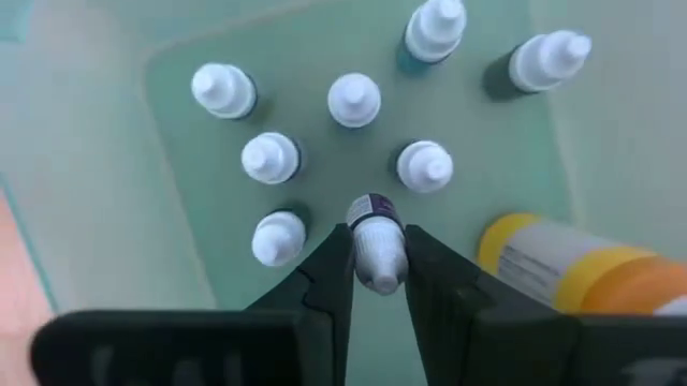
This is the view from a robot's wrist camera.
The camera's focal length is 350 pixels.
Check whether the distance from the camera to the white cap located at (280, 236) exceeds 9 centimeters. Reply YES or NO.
YES.
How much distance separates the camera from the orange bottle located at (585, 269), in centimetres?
About 11.5 centimeters.
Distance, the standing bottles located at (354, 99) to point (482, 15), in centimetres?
About 8.7 centimeters.
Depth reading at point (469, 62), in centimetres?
About 16.3 centimeters.
